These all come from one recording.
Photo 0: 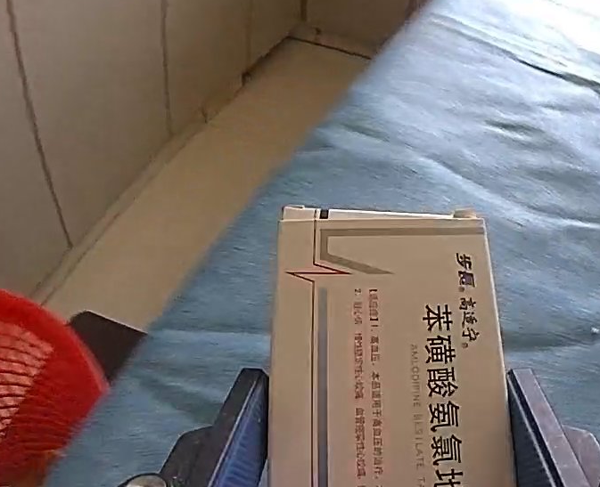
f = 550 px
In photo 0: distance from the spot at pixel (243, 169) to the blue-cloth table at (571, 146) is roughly 1079 mm
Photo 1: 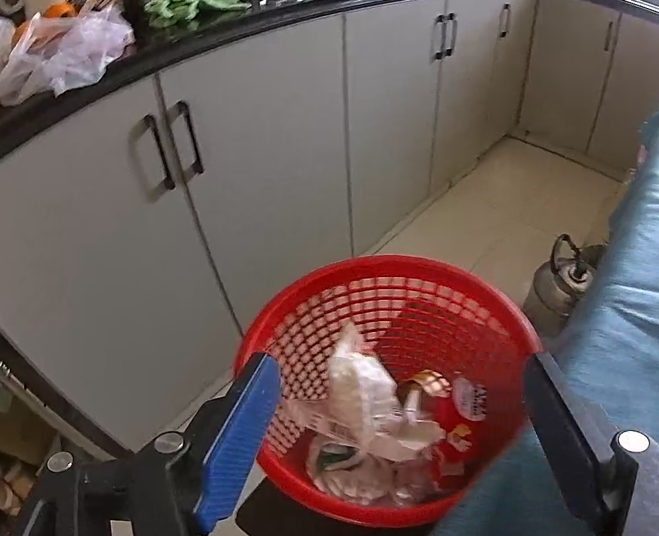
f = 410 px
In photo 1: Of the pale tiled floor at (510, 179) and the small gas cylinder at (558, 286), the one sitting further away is the pale tiled floor.
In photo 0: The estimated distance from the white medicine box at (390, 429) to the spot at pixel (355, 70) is 1692 mm.
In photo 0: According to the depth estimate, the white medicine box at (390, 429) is 106 mm from the camera.
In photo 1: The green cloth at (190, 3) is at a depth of 551 mm.
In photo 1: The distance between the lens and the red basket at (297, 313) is 320 mm.
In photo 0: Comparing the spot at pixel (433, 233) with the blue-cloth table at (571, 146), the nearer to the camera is the spot at pixel (433, 233).
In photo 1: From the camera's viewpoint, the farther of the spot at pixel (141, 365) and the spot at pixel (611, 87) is the spot at pixel (611, 87).
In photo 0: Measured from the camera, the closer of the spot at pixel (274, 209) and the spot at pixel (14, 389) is the spot at pixel (274, 209).
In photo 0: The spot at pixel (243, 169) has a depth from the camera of 1321 mm.
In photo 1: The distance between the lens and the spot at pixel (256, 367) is 109 mm.
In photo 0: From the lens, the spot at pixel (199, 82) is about 1308 mm away.
